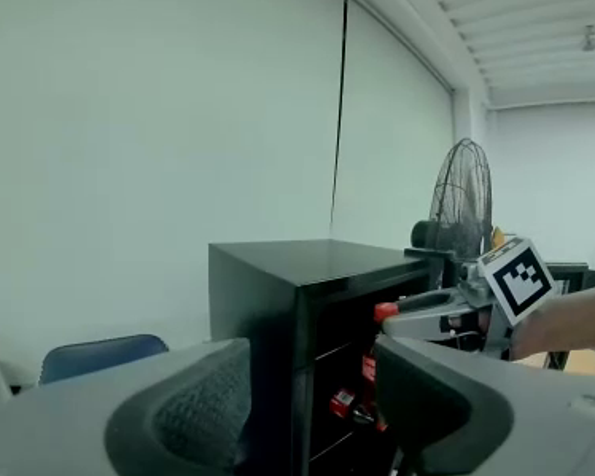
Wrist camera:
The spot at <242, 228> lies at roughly 0.95 m from the camera.
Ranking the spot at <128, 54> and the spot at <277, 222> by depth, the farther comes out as the spot at <277, 222>.
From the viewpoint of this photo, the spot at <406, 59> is 1.48 m away.
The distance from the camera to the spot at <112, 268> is 0.68 m.
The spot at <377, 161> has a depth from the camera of 1.40 m.
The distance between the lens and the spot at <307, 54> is 0.99 m.
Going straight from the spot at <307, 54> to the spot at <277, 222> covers 0.84 m.
